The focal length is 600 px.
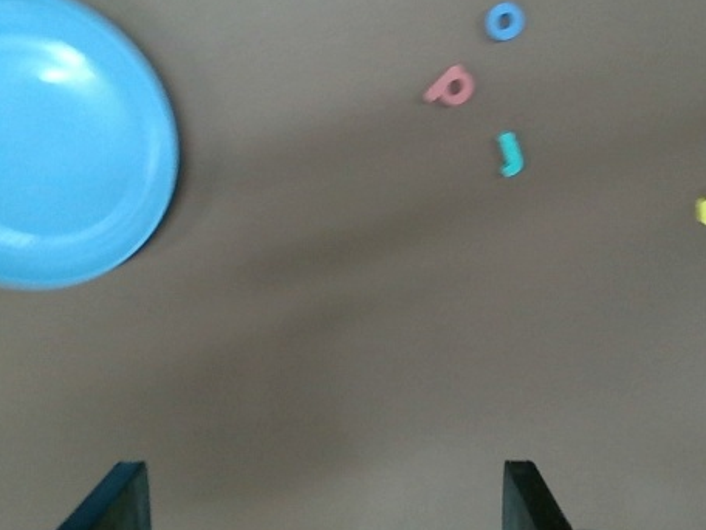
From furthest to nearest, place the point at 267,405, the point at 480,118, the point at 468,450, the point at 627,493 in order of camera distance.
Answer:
the point at 627,493 → the point at 468,450 → the point at 267,405 → the point at 480,118

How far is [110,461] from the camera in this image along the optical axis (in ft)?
1.672

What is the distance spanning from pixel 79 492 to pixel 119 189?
26.9 centimetres

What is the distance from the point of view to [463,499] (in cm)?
56.5

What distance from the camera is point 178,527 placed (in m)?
0.541

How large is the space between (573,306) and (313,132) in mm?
263

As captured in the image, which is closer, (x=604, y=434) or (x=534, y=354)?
(x=534, y=354)

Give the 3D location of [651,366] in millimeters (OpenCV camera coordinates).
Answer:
(269, 92, 536)

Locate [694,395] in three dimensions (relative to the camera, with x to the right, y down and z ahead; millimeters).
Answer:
(319, 122, 553)

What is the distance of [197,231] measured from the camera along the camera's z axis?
450 mm

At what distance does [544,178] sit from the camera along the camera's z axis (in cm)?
46.5

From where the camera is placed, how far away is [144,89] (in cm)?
40.0

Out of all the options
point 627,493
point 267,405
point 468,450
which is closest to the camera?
point 267,405

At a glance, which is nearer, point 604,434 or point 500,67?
point 500,67

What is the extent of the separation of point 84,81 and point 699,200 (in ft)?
1.571

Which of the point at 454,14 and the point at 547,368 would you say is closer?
the point at 454,14

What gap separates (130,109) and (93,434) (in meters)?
0.268

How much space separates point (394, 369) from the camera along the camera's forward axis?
1.667 feet

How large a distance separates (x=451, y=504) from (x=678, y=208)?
13.10 inches

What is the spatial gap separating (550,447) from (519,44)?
35.8 cm

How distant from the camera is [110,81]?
0.403 m

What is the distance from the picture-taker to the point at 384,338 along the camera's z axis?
19.58 inches

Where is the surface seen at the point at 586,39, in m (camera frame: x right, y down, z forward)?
(0.172, -0.166, 0.431)
